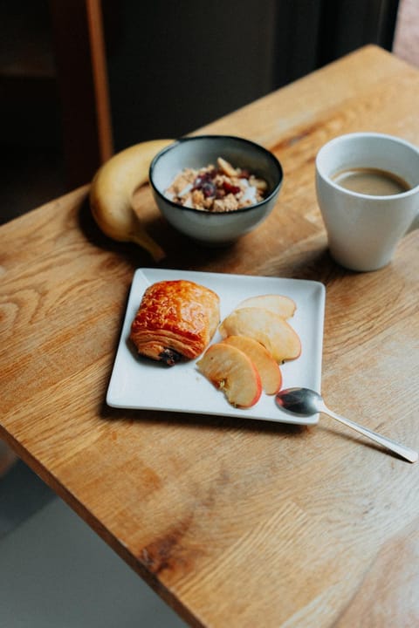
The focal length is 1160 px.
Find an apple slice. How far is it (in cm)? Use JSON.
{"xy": [264, 331], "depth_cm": 100.8}
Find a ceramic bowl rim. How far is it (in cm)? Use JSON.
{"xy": [218, 137], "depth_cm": 116.4}
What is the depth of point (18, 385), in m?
0.998
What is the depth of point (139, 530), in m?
0.891
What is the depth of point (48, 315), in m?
1.062
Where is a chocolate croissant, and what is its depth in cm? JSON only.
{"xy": [175, 321], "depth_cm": 99.8}
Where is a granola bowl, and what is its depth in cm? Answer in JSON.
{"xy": [216, 186], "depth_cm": 112.5}
